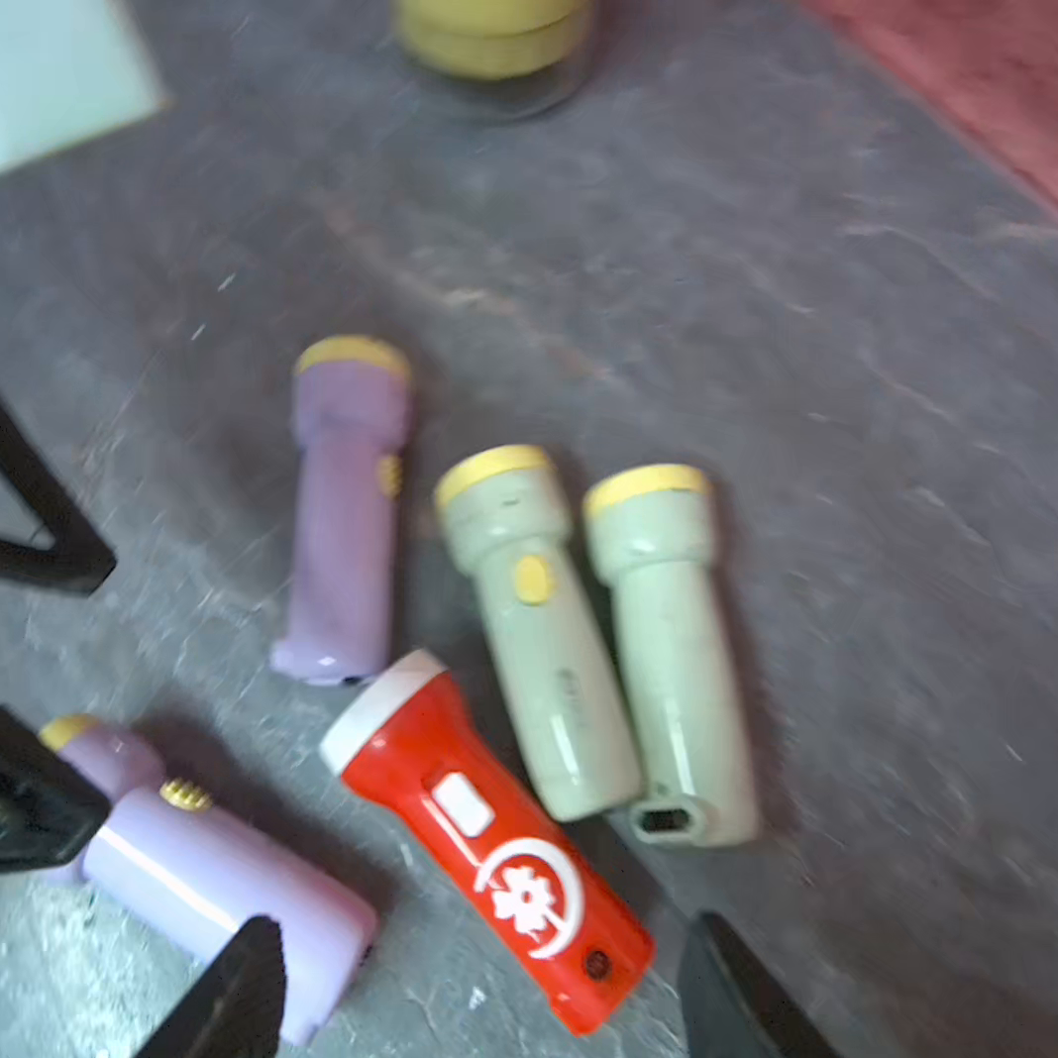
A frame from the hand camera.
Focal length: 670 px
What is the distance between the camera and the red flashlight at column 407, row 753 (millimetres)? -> 204 millimetres
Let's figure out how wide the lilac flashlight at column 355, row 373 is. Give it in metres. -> 0.036 metres
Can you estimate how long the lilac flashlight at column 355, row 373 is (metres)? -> 0.123 metres
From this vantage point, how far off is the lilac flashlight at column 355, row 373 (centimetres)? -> 25.0 centimetres
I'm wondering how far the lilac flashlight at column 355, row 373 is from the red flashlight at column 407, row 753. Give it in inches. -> 5.2 inches
